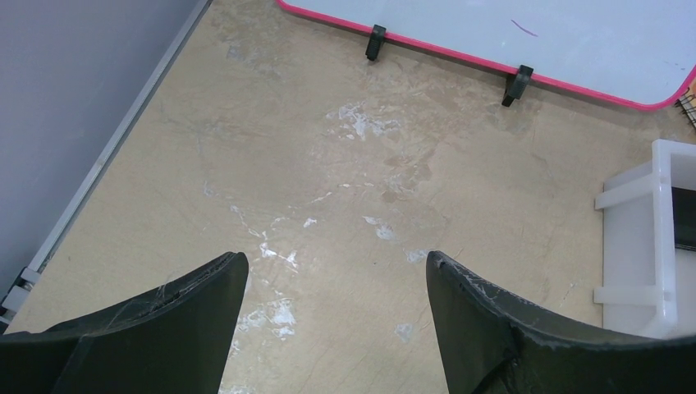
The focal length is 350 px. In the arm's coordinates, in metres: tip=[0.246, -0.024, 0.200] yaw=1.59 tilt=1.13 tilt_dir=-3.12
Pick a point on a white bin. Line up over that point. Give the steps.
White bin: at (646, 295)
Going straight down, the gripper lands at: (345, 287)
Offset right in the image ≈ 0.227 m
Offset up in the image ≈ -0.009 m
Image right, in the arm's axes = (cos(yaw), sin(yaw)) = (cos(1.59), sin(1.59)) = (-0.019, 1.000)
Image up, in the arm's axes = (-sin(yaw), cos(yaw)) = (-1.000, -0.019)
Move = offset right · image right + offset up · image up = 0.227 · (-0.019, 1.000) + (-0.009) · (-1.000, -0.019) = (0.005, 0.227) m
New position = tip + move = (0.246, -0.024) + (0.005, 0.227) = (0.251, 0.203) m
Length of the move = √(0.005² + 0.227²) = 0.227 m
Already lined up (within 0.02 m)? 0.227 ≥ 0.02, so no
